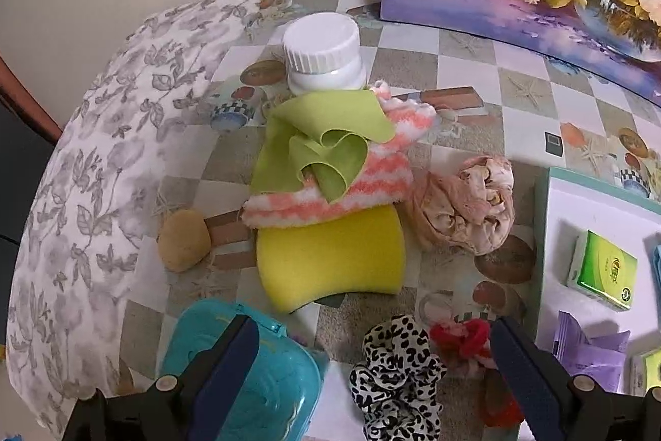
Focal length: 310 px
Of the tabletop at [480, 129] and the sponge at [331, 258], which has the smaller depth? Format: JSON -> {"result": "sponge"}
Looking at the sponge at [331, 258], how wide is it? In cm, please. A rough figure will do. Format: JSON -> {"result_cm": 5}
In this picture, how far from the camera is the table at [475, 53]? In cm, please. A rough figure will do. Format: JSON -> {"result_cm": 30}
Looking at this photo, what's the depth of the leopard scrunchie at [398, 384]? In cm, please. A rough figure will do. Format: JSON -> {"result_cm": 18}
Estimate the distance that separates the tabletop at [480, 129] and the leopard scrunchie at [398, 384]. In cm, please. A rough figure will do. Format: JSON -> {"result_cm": 22}
